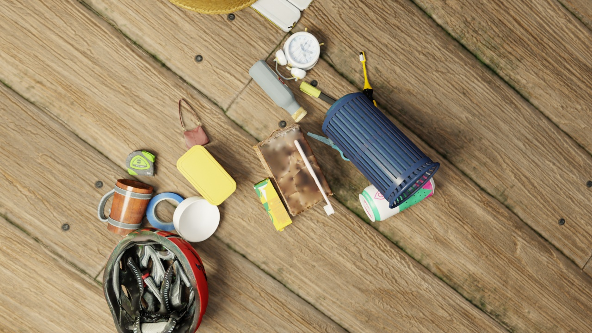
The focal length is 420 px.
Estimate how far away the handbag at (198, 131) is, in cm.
99.4
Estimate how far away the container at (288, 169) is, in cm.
97.7
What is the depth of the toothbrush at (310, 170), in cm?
91.8
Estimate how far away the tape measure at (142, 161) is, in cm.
97.9
